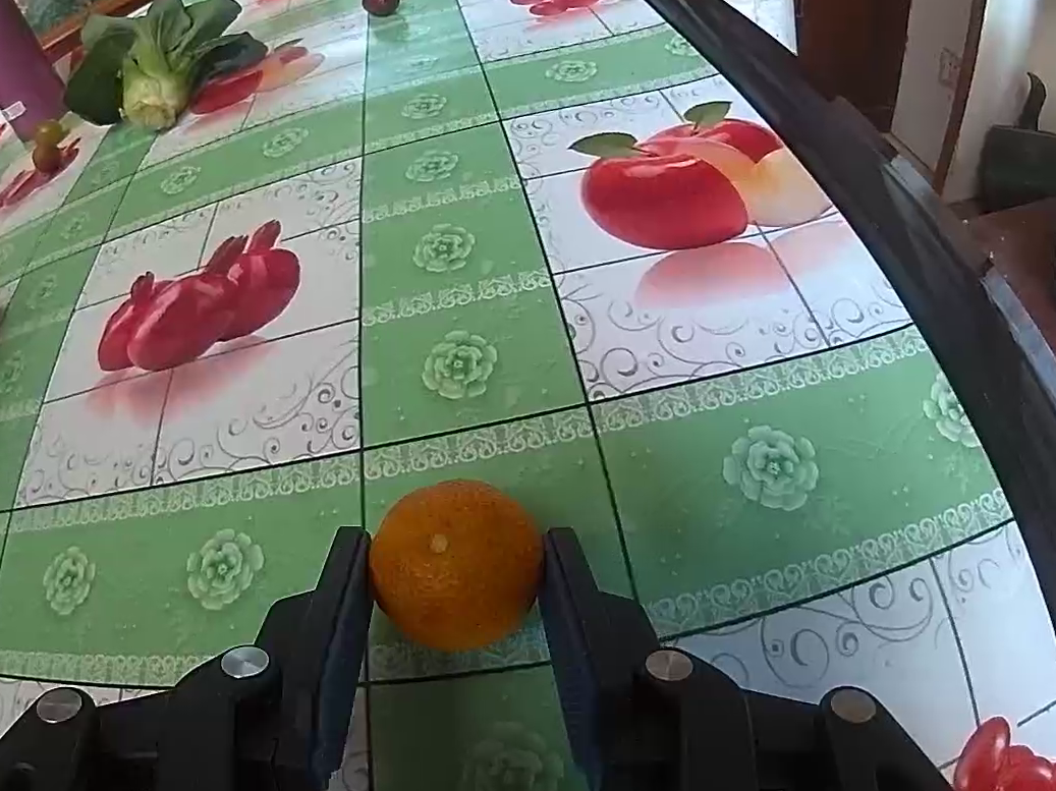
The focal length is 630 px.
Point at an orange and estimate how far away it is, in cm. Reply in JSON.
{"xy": [455, 577], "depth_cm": 10.3}
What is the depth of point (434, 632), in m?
0.106
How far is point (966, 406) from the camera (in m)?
0.117
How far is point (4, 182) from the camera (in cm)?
38.9
